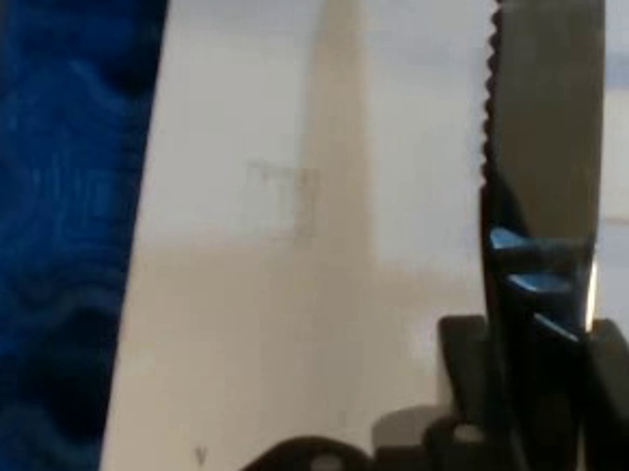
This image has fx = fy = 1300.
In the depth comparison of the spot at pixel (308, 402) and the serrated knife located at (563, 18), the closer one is the serrated knife located at (563, 18).
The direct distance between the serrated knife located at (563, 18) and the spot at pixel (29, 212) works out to 44.7 centimeters.
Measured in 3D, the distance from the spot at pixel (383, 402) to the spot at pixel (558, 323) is 17.6 centimeters.
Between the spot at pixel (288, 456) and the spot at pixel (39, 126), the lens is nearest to the spot at pixel (288, 456).
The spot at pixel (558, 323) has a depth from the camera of 16.8 centimeters.
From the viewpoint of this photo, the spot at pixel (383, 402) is 34.0 centimeters away.
